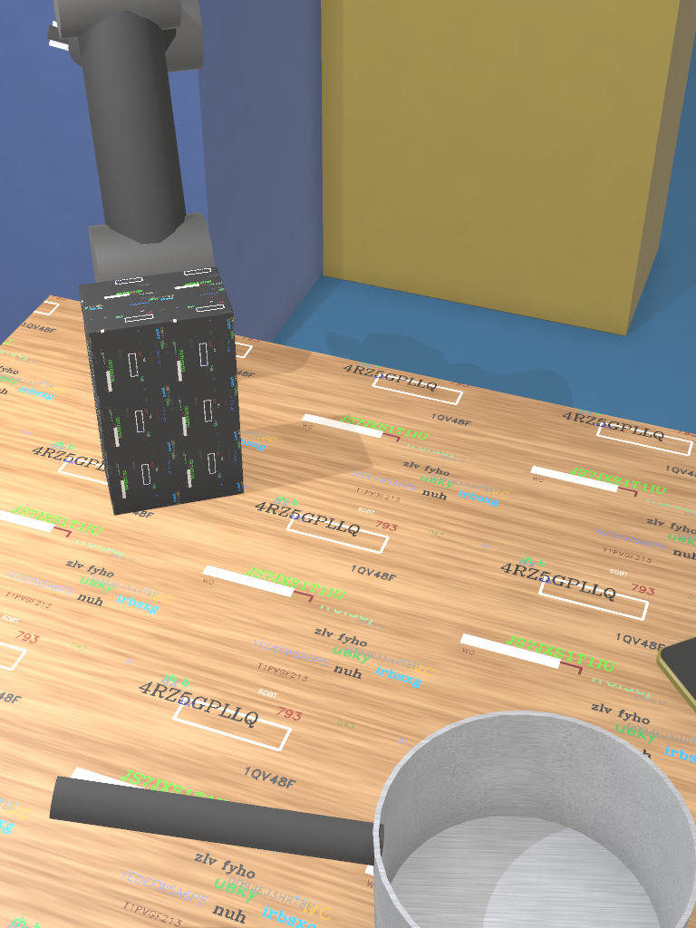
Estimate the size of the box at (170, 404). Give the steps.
Real size ≈ 17.9 cm
Opposite edges: (152, 275), (184, 503)
Size in the image = √((184 − 152)² + (503 − 275)²) = 230 px
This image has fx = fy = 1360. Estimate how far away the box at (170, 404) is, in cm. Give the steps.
Depth = focal length × real size ÷ size in the image = 1360 × 17.9 ÷ 230 = 105.8 cm
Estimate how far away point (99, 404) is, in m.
0.977
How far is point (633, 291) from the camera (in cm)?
228.4
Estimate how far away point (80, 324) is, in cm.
124.7
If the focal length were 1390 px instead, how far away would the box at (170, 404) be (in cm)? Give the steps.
Depth = focal length × real size ÷ size in the image = 1390 × 17.9 ÷ 230 = 108.2 cm
